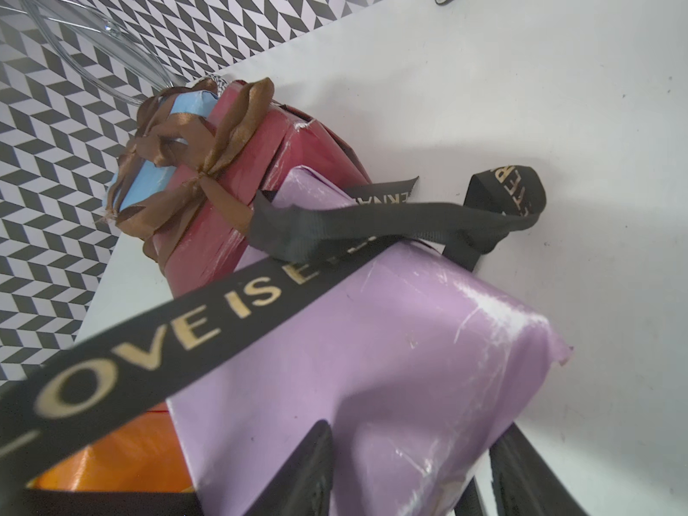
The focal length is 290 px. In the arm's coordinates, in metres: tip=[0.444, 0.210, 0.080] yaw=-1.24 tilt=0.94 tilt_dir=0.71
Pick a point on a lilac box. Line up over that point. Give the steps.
Lilac box: pixel (363, 357)
Going straight down, the gripper lands at: (403, 433)
Gap right in the image ≈ -0.007 m
Gap up in the image ≈ 0.020 m
Image right, in the arm's axes = (cos(yaw), sin(yaw)) = (cos(-1.24), sin(-1.24)) = (0.325, -0.946)
Image up, in the arm's axes = (-sin(yaw), cos(yaw)) = (0.946, 0.325)
Move = gap right × image right + gap up × image up = -0.007 × (0.325, -0.946) + 0.020 × (0.946, 0.325) = (0.017, 0.013) m
New position = tip + move = (0.444, 0.210) + (0.017, 0.013) = (0.461, 0.223) m
Length of the move = √(0.017² + 0.013²) = 0.021 m
Lined up before moving (within 0.02 m)? 0.021 ≥ 0.02, so no
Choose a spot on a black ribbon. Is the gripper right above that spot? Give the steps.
Black ribbon: pixel (211, 321)
Going straight down, the gripper lands at: (403, 433)
Gap right in the image ≈ -0.031 m
Gap up in the image ≈ 0.027 m
Image right, in the arm's axes = (cos(yaw), sin(yaw)) = (cos(-1.24), sin(-1.24)) = (0.325, -0.946)
Image up, in the arm's axes = (-sin(yaw), cos(yaw)) = (0.946, 0.325)
Move = gap right × image right + gap up × image up = -0.031 × (0.325, -0.946) + 0.027 × (0.946, 0.325) = (0.015, 0.038) m
New position = tip + move = (0.444, 0.210) + (0.015, 0.038) = (0.459, 0.248) m
Length of the move = √(0.015² + 0.038²) = 0.041 m
Lined up (within 0.02 m)? 0.041 ≥ 0.02, so no
